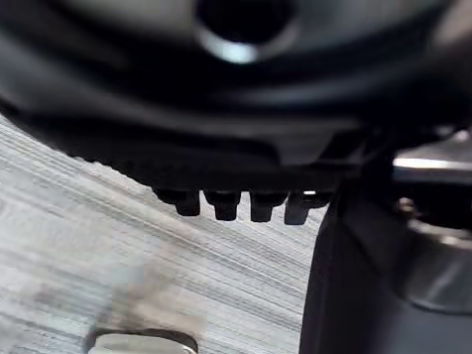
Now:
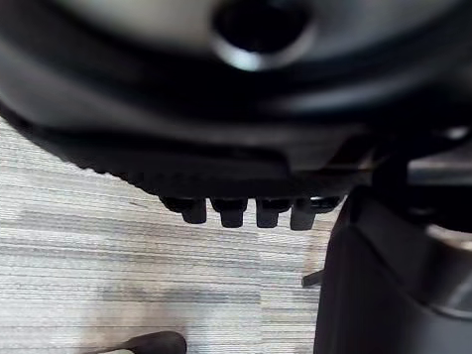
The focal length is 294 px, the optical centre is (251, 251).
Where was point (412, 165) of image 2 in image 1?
moved
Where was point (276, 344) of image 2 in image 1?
out of view
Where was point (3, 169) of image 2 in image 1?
hidden
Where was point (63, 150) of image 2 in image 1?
on the gripper
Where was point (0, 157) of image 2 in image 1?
hidden
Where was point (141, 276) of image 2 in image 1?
[232, 271]
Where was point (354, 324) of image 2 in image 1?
on the gripper
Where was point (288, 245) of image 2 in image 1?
hidden
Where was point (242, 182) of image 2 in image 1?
on the gripper
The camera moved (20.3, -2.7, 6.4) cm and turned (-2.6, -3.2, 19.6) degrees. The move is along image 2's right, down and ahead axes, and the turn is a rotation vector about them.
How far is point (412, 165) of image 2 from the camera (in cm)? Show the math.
Same point in image 1: it moved, so can't triangulate
Depth ≈ 4.2 cm
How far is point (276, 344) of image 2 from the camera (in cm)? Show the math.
Same point in image 1: out of view, so can't triangulate
Depth ≈ 58.2 cm
